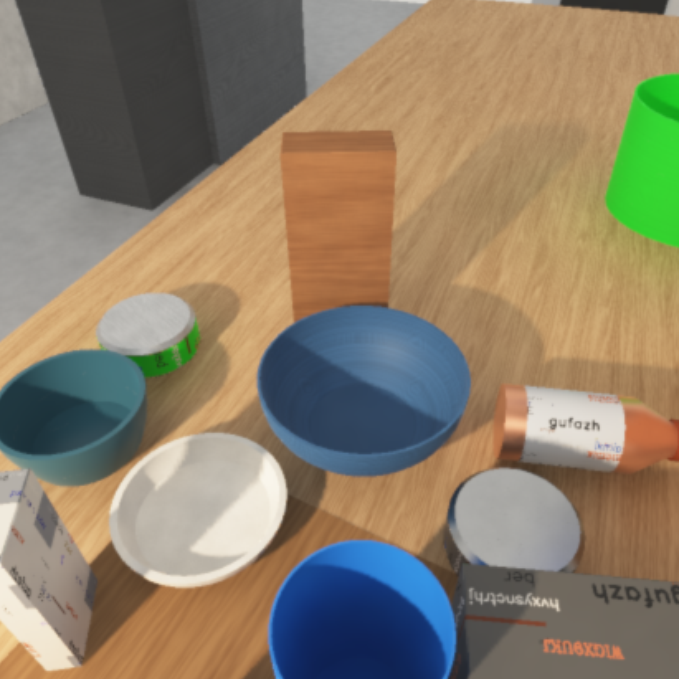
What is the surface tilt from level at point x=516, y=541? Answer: 0 deg
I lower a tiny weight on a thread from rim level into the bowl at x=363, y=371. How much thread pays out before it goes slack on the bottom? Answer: 57 mm
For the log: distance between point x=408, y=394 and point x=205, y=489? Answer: 175 mm
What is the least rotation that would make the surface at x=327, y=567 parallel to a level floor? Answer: 89 deg
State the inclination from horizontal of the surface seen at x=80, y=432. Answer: 0 deg
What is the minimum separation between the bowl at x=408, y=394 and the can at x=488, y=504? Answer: 26 mm
